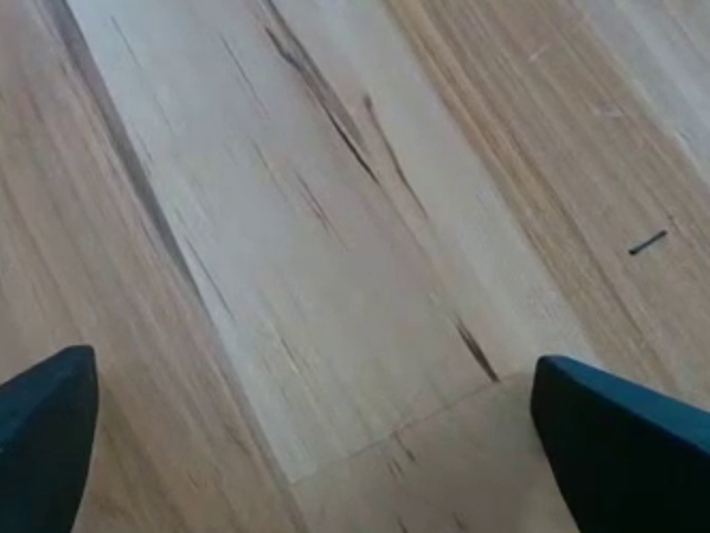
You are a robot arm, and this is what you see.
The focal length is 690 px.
[INFO] deeper object, pixel <446, 495> vs pixel <239, 28>: pixel <239, 28>
[INFO] measured depth of pixel <399, 190>: 12.9 centimeters
[INFO] pixel <689, 265> camera distance: 12.7 centimeters
[INFO] range pixel <118, 350> to pixel <399, 190>: 5.9 centimeters
